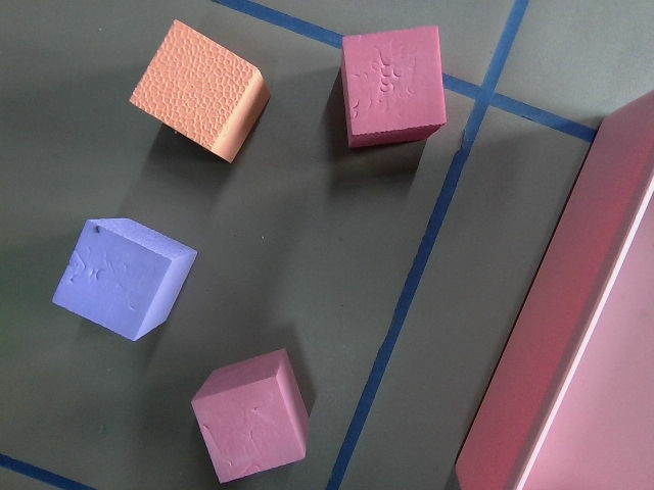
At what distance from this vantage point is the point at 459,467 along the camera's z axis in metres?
0.361

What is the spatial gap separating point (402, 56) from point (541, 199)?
0.154 m

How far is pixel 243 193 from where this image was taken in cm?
35.8

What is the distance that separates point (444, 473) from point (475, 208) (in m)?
0.208

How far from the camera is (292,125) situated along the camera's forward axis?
355mm

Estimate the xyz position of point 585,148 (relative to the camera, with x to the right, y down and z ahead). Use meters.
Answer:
(0.192, -0.071, 0.354)

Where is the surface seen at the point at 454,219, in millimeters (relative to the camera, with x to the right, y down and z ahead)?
(95, -18, 358)

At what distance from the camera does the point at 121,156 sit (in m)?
0.358

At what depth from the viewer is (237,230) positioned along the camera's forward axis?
0.360m

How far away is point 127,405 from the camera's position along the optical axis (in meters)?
0.369

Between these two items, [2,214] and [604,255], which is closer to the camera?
[604,255]

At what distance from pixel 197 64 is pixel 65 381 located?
263 millimetres

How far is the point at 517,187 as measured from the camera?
0.356m

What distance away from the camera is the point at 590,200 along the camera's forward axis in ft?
1.044

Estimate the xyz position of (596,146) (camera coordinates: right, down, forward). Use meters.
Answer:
(0.195, -0.071, 0.343)

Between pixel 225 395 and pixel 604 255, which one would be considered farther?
pixel 225 395

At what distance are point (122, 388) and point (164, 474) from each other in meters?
0.076

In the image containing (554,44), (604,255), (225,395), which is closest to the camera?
(604,255)

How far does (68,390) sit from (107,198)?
15.4 cm

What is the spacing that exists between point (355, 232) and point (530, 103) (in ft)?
0.532

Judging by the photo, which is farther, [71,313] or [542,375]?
[71,313]

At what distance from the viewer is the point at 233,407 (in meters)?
0.310

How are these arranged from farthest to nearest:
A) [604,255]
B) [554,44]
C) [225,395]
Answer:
[554,44] > [225,395] > [604,255]
